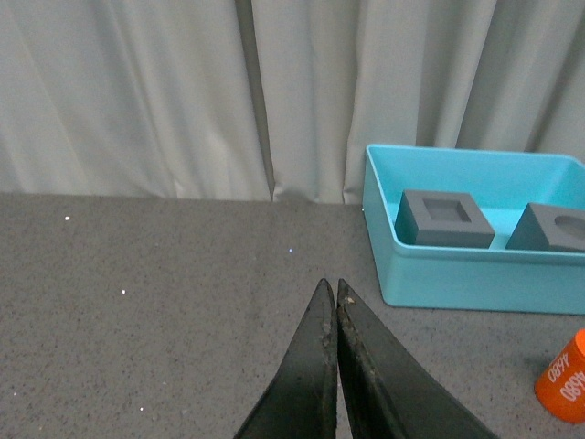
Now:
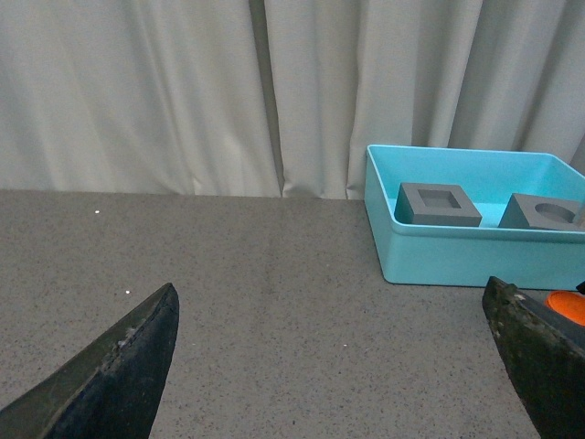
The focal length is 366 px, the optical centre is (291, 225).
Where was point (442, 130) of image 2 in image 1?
[451, 127]
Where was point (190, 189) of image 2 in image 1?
[171, 192]
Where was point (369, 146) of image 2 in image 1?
[369, 147]
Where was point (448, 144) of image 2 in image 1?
[456, 143]
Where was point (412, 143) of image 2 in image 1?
[417, 141]
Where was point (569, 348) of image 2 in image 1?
on the gripper
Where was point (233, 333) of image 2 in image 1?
[210, 369]
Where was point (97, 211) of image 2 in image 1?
[67, 218]
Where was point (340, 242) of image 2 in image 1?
[335, 256]
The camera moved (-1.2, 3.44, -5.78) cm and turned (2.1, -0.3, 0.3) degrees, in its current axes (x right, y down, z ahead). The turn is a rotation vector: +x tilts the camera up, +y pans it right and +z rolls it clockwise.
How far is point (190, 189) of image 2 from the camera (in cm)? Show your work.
Same point in image 1: (171, 192)
Lens distortion: small
Corrected for the turn = (171, 192) rotated by (-2.1, 0.3, -0.3) degrees = (173, 206)
Parallax in x = 173 - 190 = -17 px
Pixels from centre = 173 - 291 = -118 px
Depth = (focal length * move right - pixels from centre * move ahead) / parallax = (366 * (-1.2) - (-118) * (-5.78)) / (-17) = (-439.2 - 682.04) / (-17) = -1121.24 / (-17) = 66.0 cm
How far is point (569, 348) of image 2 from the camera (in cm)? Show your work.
Same point in image 1: it moves with the camera, so can't triangulate
Depth by eye ≈ 7.2 cm
